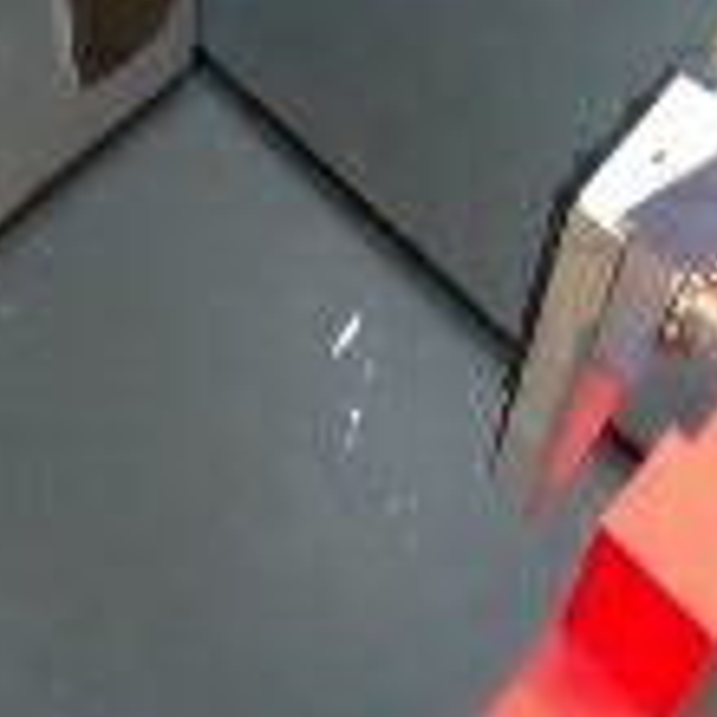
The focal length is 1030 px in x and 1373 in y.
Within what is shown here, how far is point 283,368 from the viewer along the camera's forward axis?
0.371 m

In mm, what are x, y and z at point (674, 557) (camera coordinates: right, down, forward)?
(68, 32, 228)

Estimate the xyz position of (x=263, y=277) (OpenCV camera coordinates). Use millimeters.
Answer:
(-37, -23, 392)

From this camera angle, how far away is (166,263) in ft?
1.281

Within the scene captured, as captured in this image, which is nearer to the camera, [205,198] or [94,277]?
[94,277]

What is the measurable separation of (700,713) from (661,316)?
233 mm

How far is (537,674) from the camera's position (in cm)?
24.7

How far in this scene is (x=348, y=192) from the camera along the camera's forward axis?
419 mm

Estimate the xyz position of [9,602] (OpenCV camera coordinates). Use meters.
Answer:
(-0.111, 0.058, 0.314)

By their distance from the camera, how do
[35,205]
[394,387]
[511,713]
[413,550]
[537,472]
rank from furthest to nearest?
[35,205] → [394,387] → [413,550] → [511,713] → [537,472]

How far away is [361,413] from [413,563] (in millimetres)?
48

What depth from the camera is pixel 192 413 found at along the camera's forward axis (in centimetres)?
35.7

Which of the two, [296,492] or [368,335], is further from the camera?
[368,335]

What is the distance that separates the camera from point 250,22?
0.434m

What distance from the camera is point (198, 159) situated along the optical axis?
42.1 cm

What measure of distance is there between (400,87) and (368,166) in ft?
0.084

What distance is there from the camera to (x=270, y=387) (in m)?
0.366

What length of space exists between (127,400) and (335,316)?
0.082 meters

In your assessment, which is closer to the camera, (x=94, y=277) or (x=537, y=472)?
(x=537, y=472)

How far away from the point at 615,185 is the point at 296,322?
270mm

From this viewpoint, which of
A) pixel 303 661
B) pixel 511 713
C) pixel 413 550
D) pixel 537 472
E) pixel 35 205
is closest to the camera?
pixel 537 472

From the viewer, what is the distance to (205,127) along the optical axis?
0.429 m

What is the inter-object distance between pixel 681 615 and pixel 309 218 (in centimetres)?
22.1
